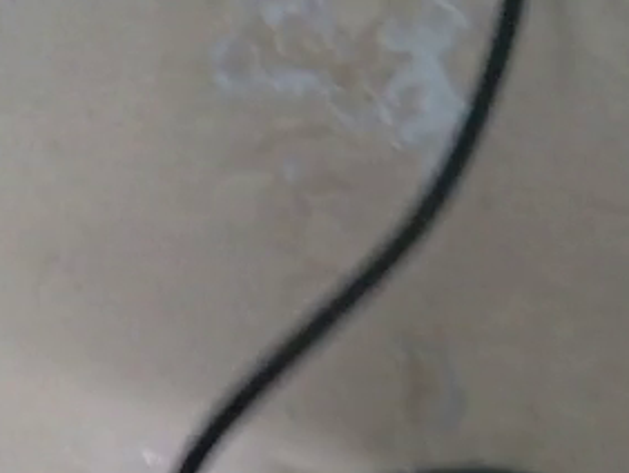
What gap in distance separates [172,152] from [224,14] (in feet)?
0.08

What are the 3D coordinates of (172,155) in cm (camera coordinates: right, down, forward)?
(-2.3, -1.3, 14.4)

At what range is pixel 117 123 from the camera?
0.482 feet

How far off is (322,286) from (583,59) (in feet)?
0.16

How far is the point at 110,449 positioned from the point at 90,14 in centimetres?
7.3

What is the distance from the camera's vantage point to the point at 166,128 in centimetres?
14.5

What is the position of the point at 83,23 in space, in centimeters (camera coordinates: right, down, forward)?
(-3.9, -3.5, 14.9)

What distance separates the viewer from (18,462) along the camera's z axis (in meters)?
0.15

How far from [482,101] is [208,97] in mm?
43

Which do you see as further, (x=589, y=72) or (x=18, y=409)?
(x=18, y=409)

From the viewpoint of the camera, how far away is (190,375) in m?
0.14

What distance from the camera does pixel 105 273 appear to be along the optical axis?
0.15 metres

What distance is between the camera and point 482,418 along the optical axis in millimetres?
132

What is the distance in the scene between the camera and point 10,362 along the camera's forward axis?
151 mm

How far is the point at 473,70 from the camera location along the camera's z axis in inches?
5.26

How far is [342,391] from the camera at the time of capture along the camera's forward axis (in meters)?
0.14

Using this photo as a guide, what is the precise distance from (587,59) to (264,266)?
56 mm

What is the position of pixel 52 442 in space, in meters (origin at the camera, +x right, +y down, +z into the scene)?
(-0.046, 0.036, 0.149)

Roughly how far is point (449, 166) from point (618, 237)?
0.03 m

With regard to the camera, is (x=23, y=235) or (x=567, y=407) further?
(x=23, y=235)
